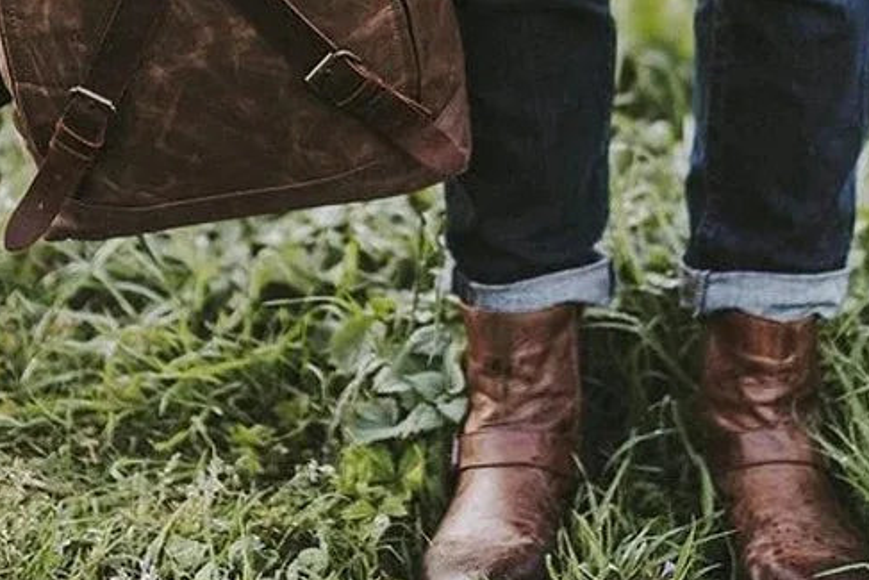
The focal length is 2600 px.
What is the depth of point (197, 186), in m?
2.00
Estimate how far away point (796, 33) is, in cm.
212.3
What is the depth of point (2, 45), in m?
1.95
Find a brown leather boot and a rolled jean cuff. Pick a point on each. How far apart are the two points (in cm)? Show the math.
Brown leather boot: pixel (782, 484), depth ≈ 214.7 cm
Rolled jean cuff: pixel (534, 288), depth ≈ 219.0 cm
Difference across the image ≈ 25.7 cm
Depth difference = 219.0 - 214.7 = 4.3 cm
Distance = √(difference across the image² + depth difference²) = √(25.7² + 4.3²) = 26.1 cm
